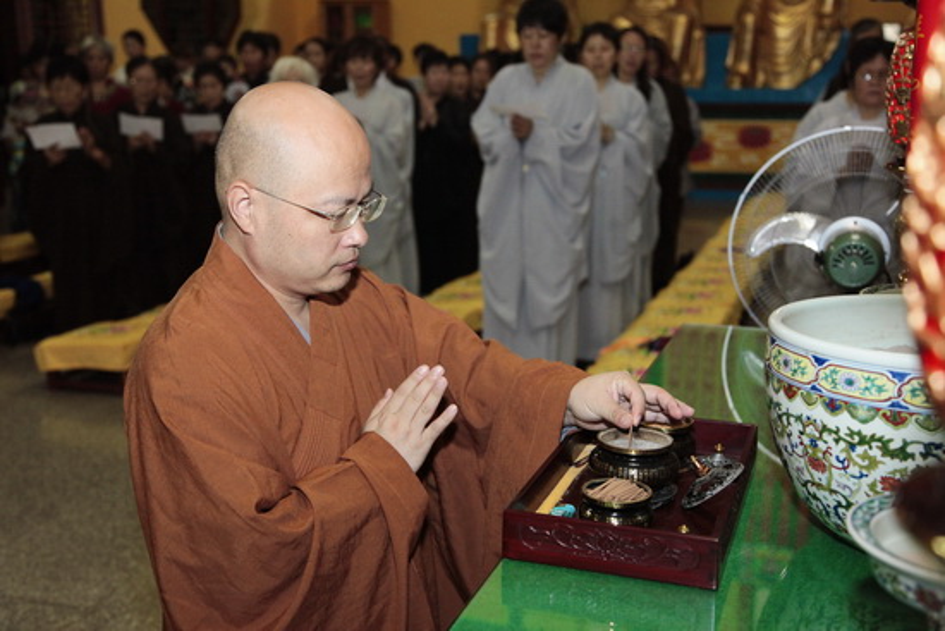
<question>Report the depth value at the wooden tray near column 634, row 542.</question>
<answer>1.75 m</answer>
